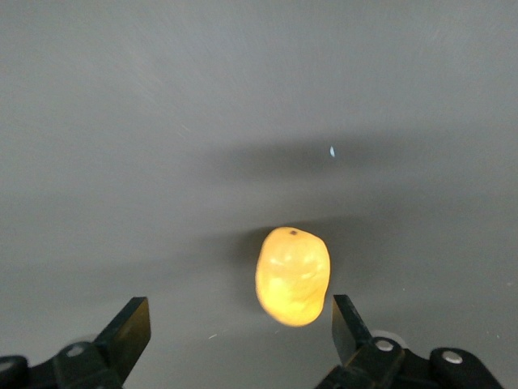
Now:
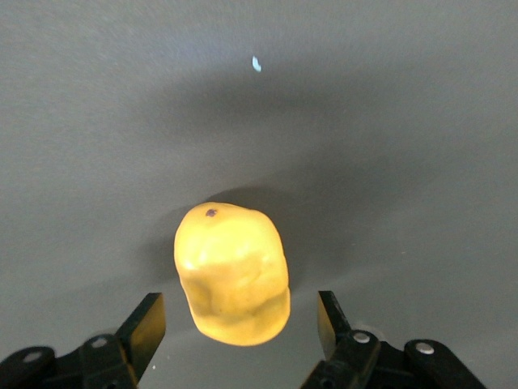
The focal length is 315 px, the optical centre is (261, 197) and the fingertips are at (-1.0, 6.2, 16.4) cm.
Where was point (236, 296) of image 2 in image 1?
[299, 284]
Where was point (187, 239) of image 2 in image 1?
[275, 246]
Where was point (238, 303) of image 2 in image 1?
[299, 289]
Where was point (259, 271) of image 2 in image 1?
[315, 271]
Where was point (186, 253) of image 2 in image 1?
[275, 253]
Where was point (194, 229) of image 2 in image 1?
[281, 240]
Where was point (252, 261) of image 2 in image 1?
[313, 265]
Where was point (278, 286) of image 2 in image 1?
[323, 284]
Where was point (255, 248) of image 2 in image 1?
[316, 258]
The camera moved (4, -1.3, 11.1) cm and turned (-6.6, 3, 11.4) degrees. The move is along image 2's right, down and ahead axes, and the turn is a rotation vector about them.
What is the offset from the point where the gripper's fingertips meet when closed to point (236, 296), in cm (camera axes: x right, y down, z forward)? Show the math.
In image 1: (299, 284)
Lens distortion: small
Corrected for the turn = (299, 284) rotated by (6.6, -3, -11.4) degrees = (294, 239)
Shift in x = 294 - 236 = 58 px
Pixels from centre = 294 - 261 = 33 px
Depth = (focal length * move right - pixels from centre * move ahead) / shift = (315 * 4 - 33 * 11.1) / 58 = (1260 - 366.3) / 58 = 893.7 / 58 = 15.4 cm
Right of the camera = (x - centre x) * depth / focal length = (236 - 261) * 15.4 / 315 = -1.2 cm
Down from the camera = (y - centre y) * depth / focal length = (296 - 197) * 15.4 / 315 = 4.8 cm
From the fingertips = (right, down, depth) - fingertips = (-1.2, 4.8, 15.4) - (-1.0, 6.2, 16.4) = (-0.2, -1.4, -1.0) cm
Would the fingertips close on that exact spot? maybe
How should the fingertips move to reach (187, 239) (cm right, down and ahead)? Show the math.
In image 1: (275, 246)
Lens distortion: small
Corrected for the turn = (275, 246) rotated by (6.6, -3, -11.4) degrees = (264, 207)
Shift in x = 264 - 187 = 77 px
Pixels from centre = 264 - 261 = 3 px
Depth = (focal length * move right - pixels from centre * move ahead) / shift = (315 * 4 - 3 * 11.1) / 77 = (1260 - 33.3) / 77 = 1226.7 / 77 = 15.9 cm
Right of the camera = (x - centre x) * depth / focal length = (187 - 261) * 15.9 / 315 = -3.7 cm
Down from the camera = (y - centre y) * depth / focal length = (239 - 197) * 15.9 / 315 = 2.1 cm
From the fingertips = (right, down, depth) - fingertips = (-3.7, 2.1, 15.9) - (-1.0, 6.2, 16.4) = (-2.7, -4.1, -0.5) cm
Would the fingertips close on that exact spot? no
